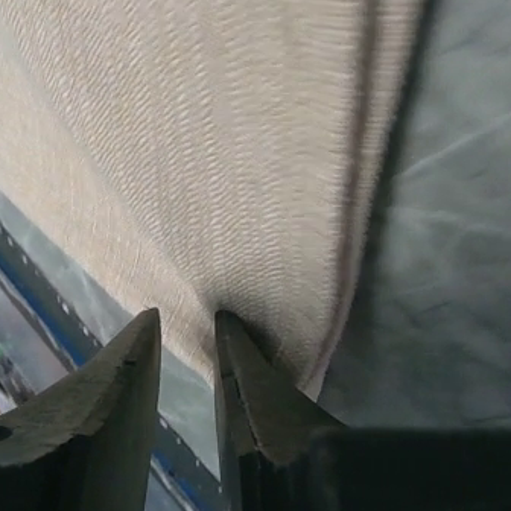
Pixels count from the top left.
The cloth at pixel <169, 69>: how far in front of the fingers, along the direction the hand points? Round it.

About 1 cm

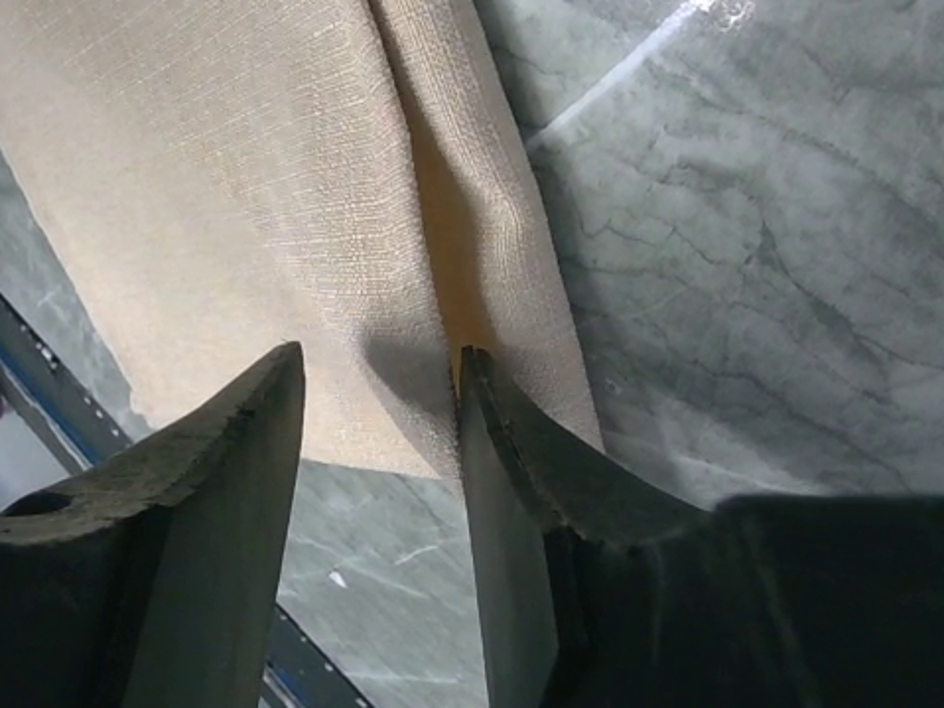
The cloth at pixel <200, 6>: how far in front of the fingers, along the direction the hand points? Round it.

About 8 cm

